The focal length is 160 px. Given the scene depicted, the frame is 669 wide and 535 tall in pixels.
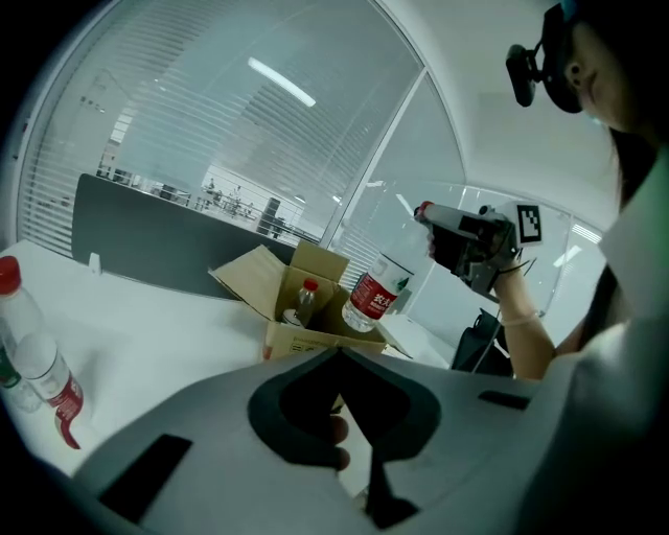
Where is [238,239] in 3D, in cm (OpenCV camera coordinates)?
(-29.2, -8.4, 41.8)

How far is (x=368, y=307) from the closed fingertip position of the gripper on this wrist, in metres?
0.103

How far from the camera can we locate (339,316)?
1.532ft

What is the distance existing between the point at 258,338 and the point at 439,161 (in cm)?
147.9

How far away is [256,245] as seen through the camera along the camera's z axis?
455 millimetres

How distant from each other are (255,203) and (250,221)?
0.061 meters

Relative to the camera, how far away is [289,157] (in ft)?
1.479

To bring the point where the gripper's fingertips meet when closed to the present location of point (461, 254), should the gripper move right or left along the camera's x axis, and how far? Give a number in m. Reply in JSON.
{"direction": "right", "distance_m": 0.189}

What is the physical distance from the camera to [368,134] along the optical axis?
554 mm

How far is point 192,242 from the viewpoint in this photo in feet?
1.120

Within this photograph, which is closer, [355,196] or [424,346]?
[355,196]

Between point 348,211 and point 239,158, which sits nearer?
point 239,158

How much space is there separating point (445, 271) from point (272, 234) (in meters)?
1.563

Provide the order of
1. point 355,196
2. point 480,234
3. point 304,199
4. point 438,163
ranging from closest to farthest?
point 480,234, point 304,199, point 355,196, point 438,163

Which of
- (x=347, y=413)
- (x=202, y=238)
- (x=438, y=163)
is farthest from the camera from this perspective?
(x=438, y=163)

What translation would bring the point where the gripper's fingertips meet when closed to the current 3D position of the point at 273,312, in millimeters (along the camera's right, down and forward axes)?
(-94, 7, 88)

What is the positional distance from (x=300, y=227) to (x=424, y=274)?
1357 millimetres

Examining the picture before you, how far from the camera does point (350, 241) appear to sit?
0.721 metres

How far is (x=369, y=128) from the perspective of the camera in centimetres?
54.1

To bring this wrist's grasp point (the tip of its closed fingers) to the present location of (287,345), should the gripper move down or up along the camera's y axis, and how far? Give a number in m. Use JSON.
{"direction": "down", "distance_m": 0.051}

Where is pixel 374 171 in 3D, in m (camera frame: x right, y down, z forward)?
(0.168, -0.437, 0.640)

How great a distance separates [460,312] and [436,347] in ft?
1.555

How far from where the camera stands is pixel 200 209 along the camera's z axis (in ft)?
1.220

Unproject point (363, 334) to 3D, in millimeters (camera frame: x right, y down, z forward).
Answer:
(58, 151, 338)

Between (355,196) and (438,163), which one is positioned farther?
(438,163)

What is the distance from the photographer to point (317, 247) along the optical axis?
0.465 meters

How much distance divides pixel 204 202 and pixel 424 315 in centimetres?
177.9
